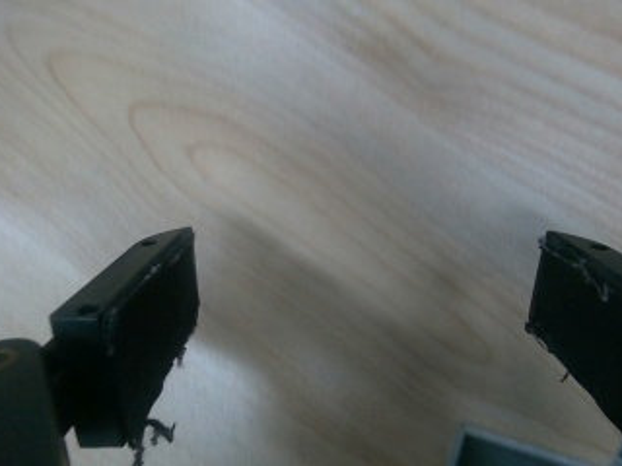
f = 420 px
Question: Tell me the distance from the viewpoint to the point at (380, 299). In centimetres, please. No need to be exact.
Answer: 12

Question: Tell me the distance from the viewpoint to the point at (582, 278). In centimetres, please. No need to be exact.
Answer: 8

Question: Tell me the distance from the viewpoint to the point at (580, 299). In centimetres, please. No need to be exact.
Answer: 8

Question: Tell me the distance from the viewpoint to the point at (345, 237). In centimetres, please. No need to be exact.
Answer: 12

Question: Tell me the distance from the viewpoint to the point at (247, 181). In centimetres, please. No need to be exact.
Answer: 12

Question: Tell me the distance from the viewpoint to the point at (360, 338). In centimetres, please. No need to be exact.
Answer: 12

